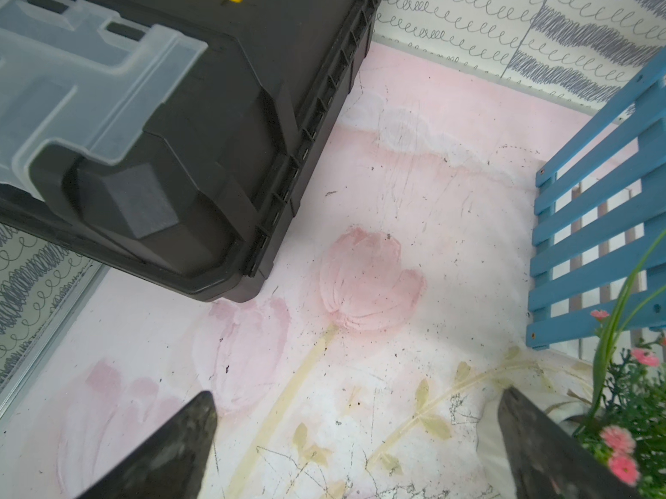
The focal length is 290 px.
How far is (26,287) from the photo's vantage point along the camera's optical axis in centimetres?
30.5

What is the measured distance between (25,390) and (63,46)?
26.8 centimetres

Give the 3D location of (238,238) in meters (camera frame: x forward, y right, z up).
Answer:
(0.191, -0.060, 0.007)

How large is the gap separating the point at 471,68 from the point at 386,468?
0.507m

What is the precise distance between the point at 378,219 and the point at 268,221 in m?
0.152

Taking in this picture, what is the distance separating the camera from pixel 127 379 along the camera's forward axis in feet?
0.897

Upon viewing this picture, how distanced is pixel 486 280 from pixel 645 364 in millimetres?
174

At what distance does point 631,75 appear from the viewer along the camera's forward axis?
1.150 ft

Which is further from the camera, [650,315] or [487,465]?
[487,465]

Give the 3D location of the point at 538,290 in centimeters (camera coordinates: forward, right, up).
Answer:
(27.7, 21.1, -4.0)

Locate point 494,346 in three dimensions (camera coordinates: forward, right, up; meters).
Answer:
(0.278, 0.163, -0.091)

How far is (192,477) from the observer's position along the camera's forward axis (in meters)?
0.087

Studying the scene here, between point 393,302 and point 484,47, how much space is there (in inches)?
15.13

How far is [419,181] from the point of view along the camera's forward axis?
34.2cm

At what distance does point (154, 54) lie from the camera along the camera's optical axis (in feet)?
0.509

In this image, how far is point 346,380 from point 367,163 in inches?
9.02

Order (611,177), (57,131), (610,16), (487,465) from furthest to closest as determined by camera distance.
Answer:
(610,16) > (487,465) > (611,177) > (57,131)

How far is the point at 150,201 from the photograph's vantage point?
139 millimetres

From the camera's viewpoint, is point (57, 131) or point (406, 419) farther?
point (406, 419)

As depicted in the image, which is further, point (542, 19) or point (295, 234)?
point (542, 19)

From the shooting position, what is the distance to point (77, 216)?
14.3cm

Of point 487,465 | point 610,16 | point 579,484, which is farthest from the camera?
point 610,16

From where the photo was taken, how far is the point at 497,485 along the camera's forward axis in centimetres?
23.7
